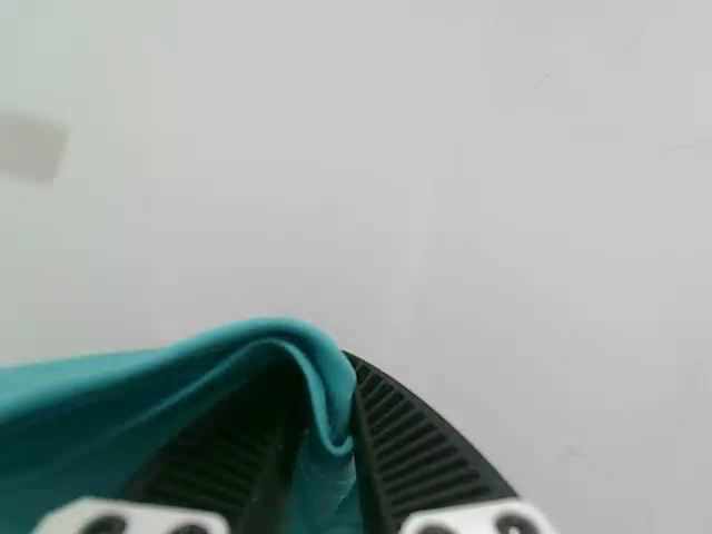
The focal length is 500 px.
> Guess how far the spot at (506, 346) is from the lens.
From where the picture was taken, the spot at (506, 346) is about 0.610 m away.
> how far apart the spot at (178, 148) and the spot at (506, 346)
The spot at (506, 346) lies at a distance from the spot at (178, 148) of about 0.443 m.
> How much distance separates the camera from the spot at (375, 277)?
The z-distance from the camera to the spot at (375, 277) is 0.695 m.
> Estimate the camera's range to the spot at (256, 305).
The depth of the spot at (256, 305) is 0.629 m.
